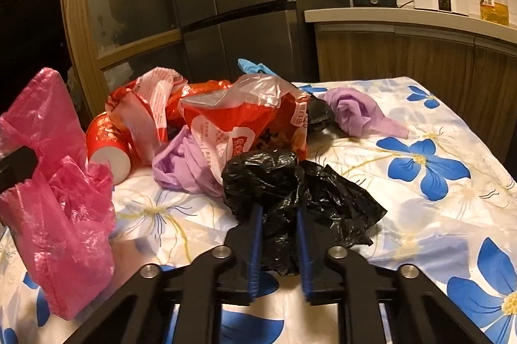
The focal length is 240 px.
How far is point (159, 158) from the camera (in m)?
0.213
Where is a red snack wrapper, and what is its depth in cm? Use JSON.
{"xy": [261, 112], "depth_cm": 13.5}
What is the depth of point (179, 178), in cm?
19.9
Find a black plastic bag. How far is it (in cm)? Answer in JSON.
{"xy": [270, 178], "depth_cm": 11.4}
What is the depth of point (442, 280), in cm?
10.0
